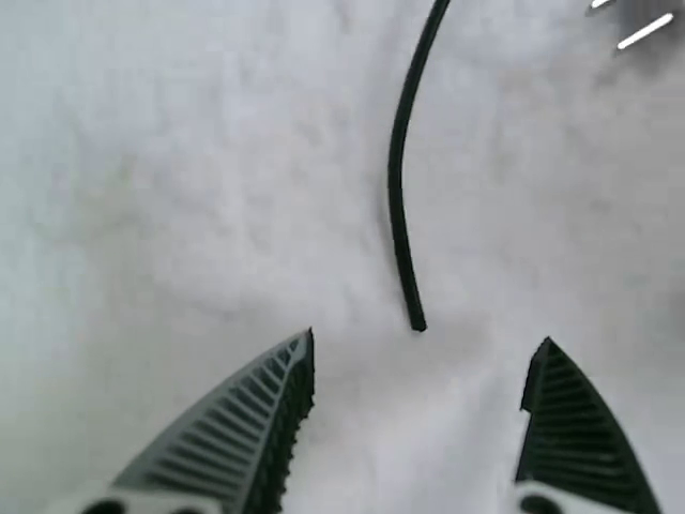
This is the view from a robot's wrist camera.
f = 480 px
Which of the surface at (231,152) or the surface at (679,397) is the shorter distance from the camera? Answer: The surface at (679,397).
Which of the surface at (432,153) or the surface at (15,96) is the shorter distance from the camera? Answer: The surface at (432,153).
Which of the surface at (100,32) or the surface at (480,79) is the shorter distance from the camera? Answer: The surface at (480,79).
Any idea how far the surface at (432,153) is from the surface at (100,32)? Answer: 12.1 centimetres.
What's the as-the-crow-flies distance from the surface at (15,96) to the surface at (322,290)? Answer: 13.4 centimetres.
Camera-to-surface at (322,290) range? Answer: 15.3 centimetres.
